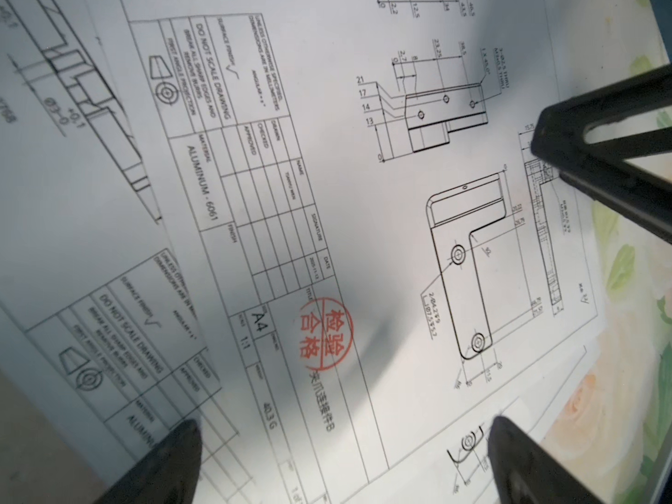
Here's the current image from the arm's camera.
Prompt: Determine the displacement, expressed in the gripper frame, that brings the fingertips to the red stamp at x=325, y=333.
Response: Left by 0.5 cm, up by 1.2 cm and forward by 2.6 cm.

